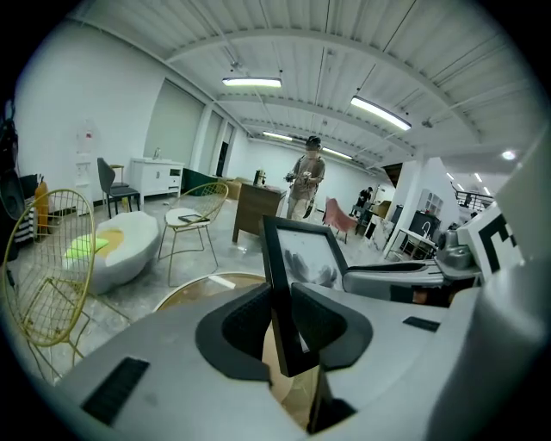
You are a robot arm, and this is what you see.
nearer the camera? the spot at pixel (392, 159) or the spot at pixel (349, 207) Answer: The spot at pixel (392, 159).
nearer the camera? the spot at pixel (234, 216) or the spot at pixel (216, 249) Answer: The spot at pixel (216, 249).
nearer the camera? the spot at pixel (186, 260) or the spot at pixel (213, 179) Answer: The spot at pixel (186, 260).
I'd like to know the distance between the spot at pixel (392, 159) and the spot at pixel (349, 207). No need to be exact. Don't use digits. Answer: Two hundred forty-three centimetres.
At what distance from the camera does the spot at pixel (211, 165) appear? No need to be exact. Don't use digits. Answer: Three hundred ninety-eight centimetres.
